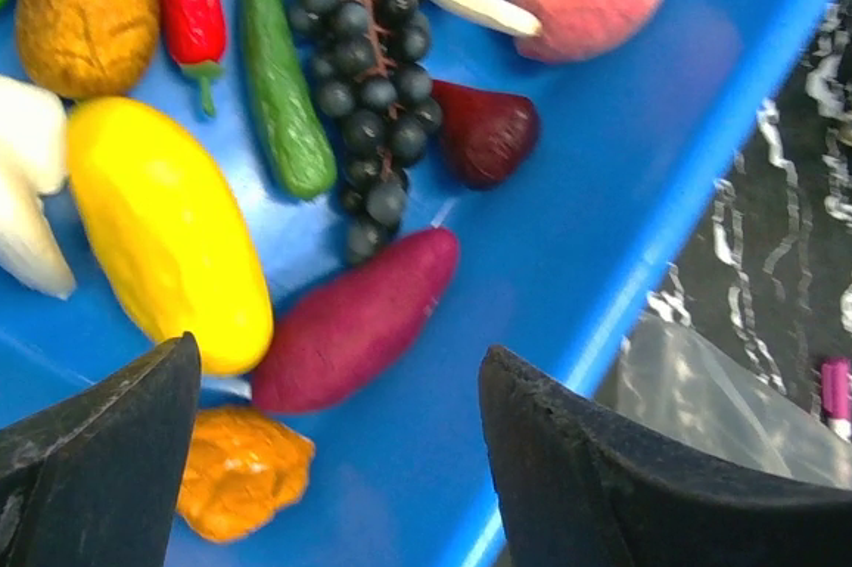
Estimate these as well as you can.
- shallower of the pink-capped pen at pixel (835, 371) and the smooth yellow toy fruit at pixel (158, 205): The smooth yellow toy fruit.
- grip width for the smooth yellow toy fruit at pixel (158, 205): 5.8 cm.
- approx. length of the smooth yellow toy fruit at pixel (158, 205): 11.8 cm.
